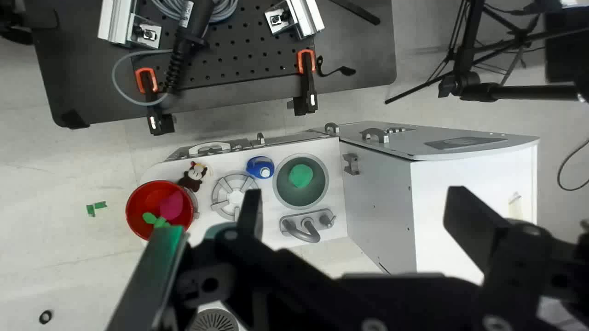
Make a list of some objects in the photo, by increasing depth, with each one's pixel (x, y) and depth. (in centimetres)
1. orange black clamp: [159, 123], 54.3 cm
2. orange black clamp: [307, 103], 56.7 cm
3. blue bottle: [260, 167], 82.4 cm
4. red bowl: [147, 197], 84.7 cm
5. green object: [148, 218], 85.2 cm
6. pink object: [170, 208], 86.1 cm
7. small plush toy: [191, 179], 86.9 cm
8. green object: [301, 175], 95.7 cm

